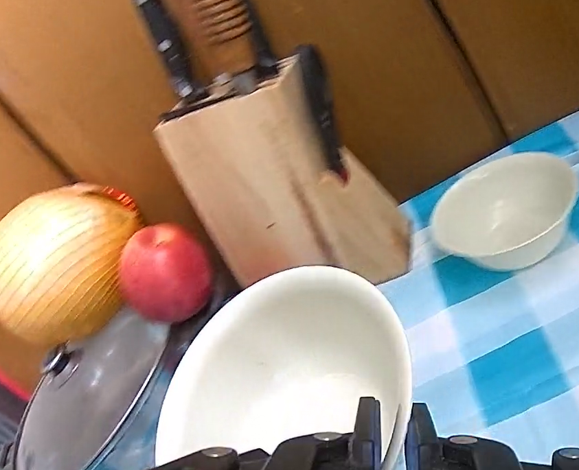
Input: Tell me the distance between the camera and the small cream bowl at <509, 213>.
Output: About 37.8 cm.
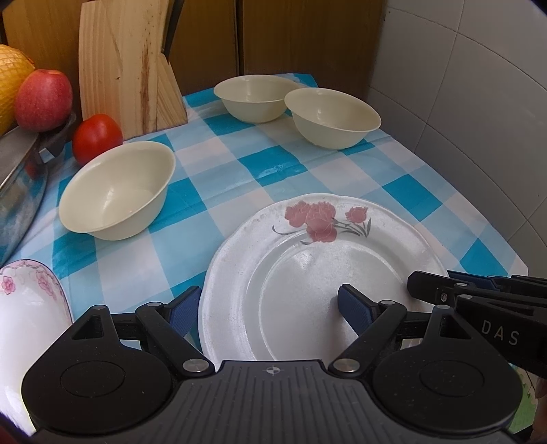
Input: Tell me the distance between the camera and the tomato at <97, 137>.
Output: About 23.2 cm.
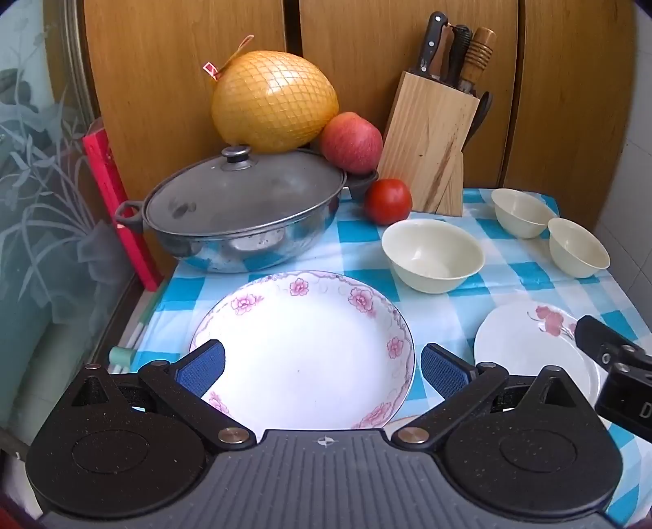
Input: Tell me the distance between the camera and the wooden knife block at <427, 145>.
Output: About 38.8 cm.
